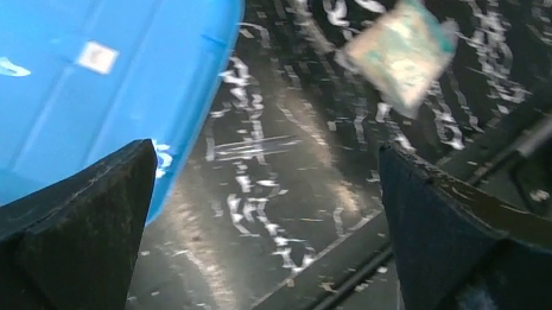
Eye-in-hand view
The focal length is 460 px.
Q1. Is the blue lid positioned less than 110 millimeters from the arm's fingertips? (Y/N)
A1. N

